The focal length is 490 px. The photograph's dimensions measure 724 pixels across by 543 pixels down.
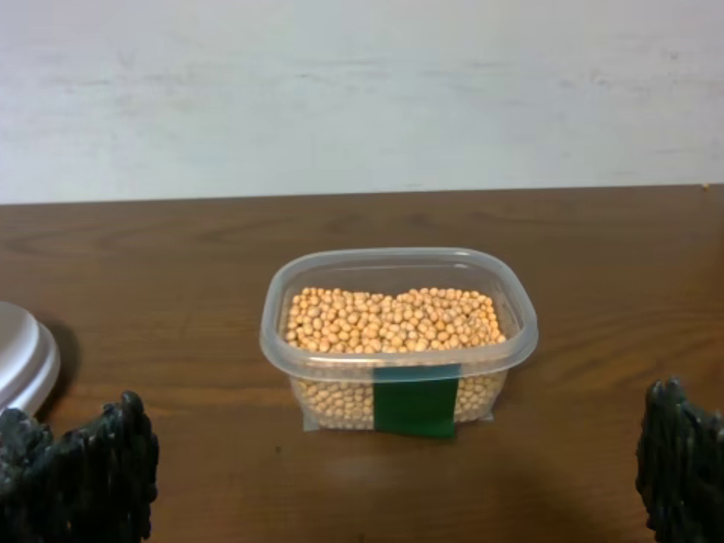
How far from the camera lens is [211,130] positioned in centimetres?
57.0

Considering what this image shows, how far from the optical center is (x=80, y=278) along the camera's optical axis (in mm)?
470

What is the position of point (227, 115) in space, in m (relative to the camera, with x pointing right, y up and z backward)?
(-0.152, 0.178, -0.563)

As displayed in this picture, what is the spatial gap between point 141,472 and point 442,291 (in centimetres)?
26.2

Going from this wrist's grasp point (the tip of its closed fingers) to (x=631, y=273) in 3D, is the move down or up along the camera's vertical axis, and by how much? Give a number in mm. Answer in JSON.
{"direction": "up", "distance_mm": 32}

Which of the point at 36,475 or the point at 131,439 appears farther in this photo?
the point at 131,439

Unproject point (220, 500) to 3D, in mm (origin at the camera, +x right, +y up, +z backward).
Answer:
(-76, -124, -269)

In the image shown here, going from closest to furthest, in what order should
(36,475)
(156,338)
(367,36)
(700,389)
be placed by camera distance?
1. (36,475)
2. (700,389)
3. (156,338)
4. (367,36)

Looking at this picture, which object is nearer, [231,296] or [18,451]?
[18,451]

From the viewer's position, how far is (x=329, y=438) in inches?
11.83

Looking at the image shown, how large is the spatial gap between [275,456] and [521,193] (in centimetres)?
44.8

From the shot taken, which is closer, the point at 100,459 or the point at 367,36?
the point at 100,459

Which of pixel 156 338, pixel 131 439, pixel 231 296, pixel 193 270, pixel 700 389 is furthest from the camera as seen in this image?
pixel 193 270

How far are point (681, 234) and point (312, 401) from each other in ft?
1.45

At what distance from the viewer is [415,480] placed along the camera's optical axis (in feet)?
0.89

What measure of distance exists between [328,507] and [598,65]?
542 millimetres

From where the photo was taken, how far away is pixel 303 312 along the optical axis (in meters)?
0.31

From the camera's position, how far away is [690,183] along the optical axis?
2.032 ft

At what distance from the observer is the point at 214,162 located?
590mm

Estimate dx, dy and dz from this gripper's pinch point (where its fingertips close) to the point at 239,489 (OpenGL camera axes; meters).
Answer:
(-0.072, -0.086, -0.179)

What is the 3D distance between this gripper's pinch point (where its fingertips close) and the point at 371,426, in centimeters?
20.6

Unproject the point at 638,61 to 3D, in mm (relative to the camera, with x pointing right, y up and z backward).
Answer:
(319, 242, -542)

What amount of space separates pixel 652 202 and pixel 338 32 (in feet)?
1.36

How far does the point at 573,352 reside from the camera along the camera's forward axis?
0.35 metres

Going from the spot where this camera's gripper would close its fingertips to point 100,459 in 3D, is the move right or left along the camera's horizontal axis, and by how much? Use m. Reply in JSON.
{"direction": "left", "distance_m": 0.049}

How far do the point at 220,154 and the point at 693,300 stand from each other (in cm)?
51.2

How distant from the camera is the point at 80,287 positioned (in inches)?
18.00
